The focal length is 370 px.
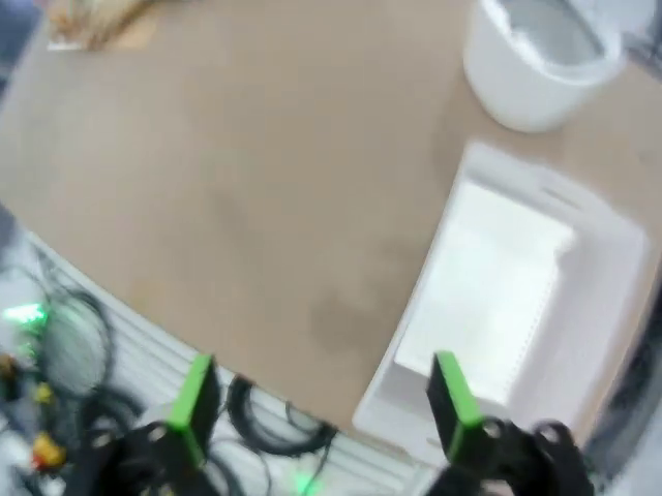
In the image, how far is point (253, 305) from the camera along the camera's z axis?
0.43 meters

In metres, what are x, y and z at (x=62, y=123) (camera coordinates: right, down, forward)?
(-0.453, -0.226, 0.493)

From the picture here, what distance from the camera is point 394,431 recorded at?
1.288ft

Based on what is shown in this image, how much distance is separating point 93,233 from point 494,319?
0.54 meters

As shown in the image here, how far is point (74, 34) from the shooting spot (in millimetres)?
482

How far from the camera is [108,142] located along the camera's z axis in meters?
0.47

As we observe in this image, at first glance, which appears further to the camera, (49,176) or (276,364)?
(49,176)

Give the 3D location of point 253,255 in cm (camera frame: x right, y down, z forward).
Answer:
(-8.9, -0.2, 42.9)

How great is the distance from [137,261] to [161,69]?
277 mm

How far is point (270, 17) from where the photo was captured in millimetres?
429

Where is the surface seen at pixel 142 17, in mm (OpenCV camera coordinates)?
(-306, -390, 467)

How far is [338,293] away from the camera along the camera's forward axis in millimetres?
412

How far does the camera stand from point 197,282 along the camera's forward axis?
0.44m

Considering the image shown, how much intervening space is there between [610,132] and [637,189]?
7.9 cm

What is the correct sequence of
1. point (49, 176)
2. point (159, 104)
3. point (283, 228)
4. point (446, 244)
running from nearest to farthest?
point (446, 244)
point (283, 228)
point (159, 104)
point (49, 176)

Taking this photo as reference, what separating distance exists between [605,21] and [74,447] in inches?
43.41

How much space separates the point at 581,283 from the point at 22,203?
86.5 centimetres

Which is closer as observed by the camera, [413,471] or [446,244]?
[446,244]

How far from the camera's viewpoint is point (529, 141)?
37.7cm

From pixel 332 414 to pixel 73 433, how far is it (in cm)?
62.0

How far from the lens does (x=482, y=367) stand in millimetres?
383

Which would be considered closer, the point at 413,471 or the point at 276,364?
the point at 276,364

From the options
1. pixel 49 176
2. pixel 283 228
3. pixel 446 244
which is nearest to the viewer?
pixel 446 244
